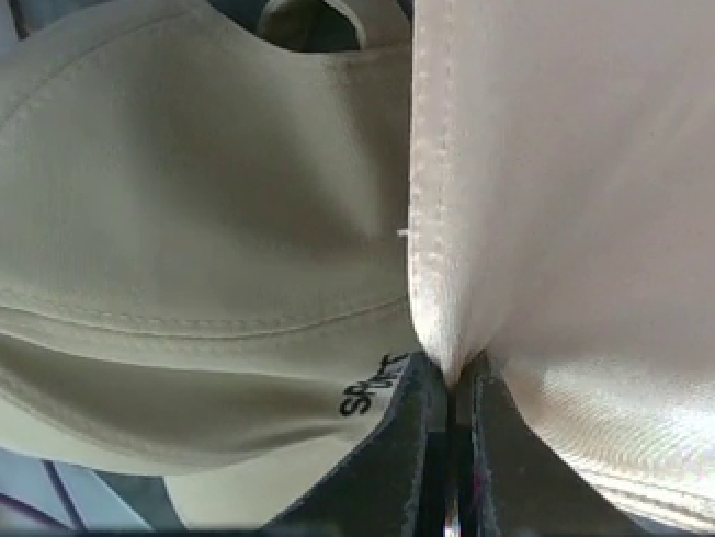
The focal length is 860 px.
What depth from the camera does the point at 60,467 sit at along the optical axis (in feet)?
2.008

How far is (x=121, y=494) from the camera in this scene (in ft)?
1.807

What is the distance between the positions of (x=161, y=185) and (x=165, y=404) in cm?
6.8

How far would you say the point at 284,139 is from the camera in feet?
0.734

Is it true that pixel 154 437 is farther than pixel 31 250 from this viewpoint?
Yes

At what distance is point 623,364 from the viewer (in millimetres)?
162

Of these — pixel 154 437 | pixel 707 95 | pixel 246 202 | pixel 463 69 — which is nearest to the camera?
pixel 463 69

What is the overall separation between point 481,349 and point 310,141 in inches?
3.86

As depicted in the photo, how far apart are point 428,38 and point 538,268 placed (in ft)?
0.149

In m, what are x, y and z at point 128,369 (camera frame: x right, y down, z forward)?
(-0.062, 0.028, 0.245)

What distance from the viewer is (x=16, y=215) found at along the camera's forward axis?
0.223 m

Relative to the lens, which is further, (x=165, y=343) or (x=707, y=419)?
(x=165, y=343)

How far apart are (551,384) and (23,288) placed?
134 millimetres

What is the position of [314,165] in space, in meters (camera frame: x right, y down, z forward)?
(-0.010, -0.026, 0.222)

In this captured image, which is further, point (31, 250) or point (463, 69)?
point (31, 250)

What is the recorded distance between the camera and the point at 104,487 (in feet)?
1.859

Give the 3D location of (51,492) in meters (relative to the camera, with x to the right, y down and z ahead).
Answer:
(-0.219, 0.162, 0.653)

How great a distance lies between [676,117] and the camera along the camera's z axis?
15.1 centimetres

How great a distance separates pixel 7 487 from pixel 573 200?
0.695 metres

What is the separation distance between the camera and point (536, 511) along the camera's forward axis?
81 millimetres

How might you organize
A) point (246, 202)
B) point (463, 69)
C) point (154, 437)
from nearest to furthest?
point (463, 69)
point (246, 202)
point (154, 437)

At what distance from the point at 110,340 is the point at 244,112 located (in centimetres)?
6.7

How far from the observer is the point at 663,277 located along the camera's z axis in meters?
0.160
